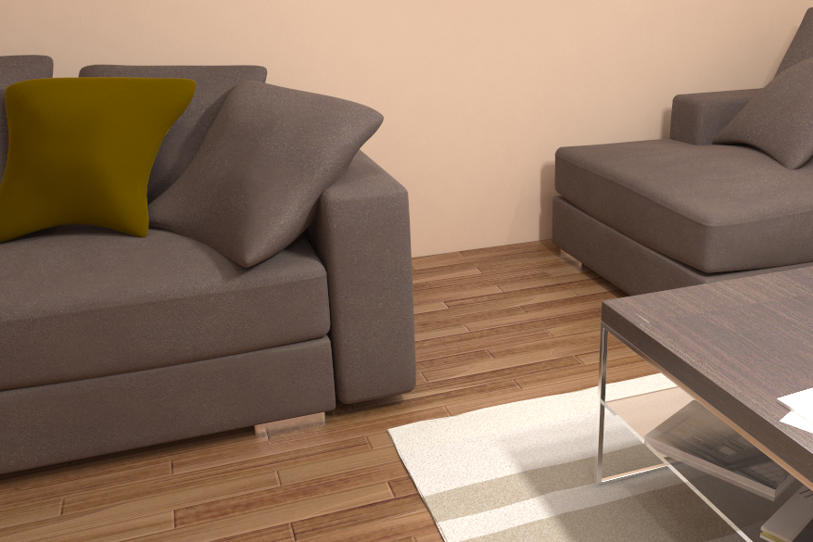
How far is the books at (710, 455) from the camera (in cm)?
199.8
